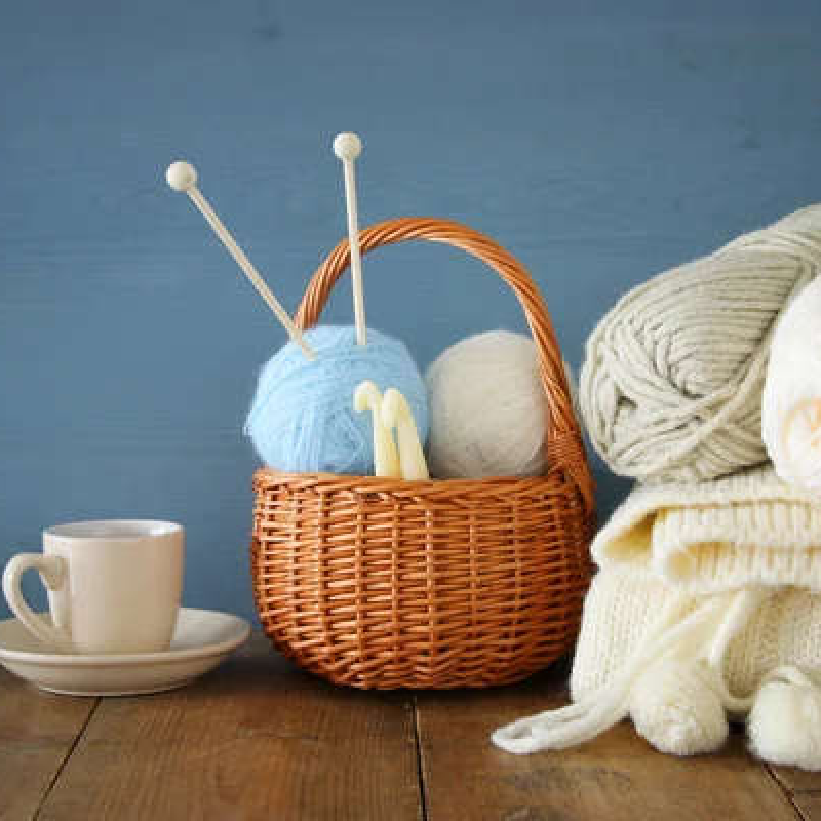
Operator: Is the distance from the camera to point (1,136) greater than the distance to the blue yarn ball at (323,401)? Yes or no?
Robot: yes
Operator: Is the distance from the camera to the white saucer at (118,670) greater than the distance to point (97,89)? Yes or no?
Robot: no
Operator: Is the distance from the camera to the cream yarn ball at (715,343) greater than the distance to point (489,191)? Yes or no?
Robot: no
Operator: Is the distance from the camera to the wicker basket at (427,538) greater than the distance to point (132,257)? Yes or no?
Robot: no
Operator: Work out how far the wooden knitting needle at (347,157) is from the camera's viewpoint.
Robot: roughly 101.3 centimeters
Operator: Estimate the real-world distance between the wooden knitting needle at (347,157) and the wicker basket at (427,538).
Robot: roughly 18.5 centimeters
